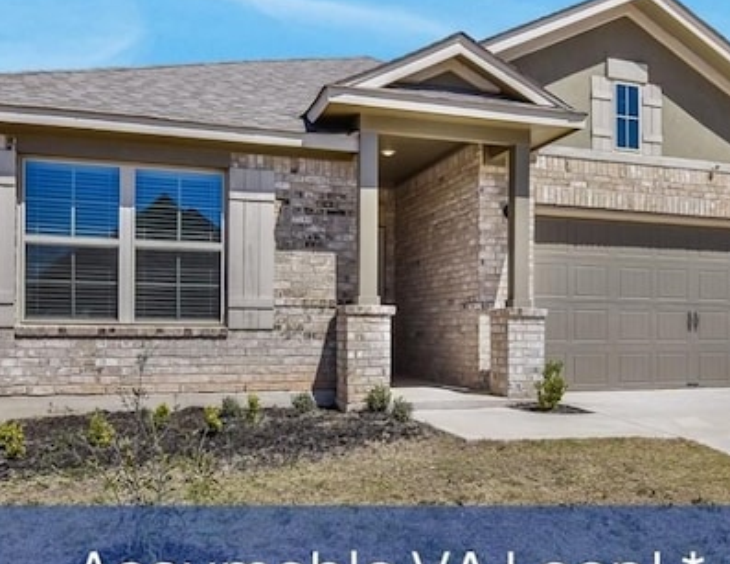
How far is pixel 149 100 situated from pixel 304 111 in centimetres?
199

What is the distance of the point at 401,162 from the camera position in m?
10.6

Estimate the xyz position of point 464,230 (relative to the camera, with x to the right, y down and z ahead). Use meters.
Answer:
(1.45, -0.75, 9.63)

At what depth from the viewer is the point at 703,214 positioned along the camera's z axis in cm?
1056

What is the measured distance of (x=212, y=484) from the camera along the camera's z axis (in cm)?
475

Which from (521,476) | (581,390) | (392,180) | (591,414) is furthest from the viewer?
(392,180)

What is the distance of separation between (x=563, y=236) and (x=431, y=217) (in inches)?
82.7

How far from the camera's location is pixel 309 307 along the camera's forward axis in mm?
8406

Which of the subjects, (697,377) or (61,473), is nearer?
(61,473)

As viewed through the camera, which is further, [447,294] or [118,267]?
[447,294]

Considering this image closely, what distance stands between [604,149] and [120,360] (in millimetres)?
7718

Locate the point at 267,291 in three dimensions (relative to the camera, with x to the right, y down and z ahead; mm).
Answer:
(-1239, 119, 8200)

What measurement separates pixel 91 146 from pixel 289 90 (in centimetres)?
324

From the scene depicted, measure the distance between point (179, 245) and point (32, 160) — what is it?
1.92 meters

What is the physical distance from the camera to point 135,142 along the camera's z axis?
305 inches

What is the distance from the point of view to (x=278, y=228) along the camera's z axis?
829 cm

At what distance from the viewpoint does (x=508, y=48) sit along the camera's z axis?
32.1 ft

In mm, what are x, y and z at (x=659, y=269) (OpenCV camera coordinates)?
(4622, -197, 10379)

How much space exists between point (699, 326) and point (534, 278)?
10.1 feet

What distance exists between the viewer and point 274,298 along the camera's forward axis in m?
8.25

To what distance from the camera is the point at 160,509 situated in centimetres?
390

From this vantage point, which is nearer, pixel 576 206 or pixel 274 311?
pixel 274 311

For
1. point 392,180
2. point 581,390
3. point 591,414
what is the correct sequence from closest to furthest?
point 591,414
point 581,390
point 392,180
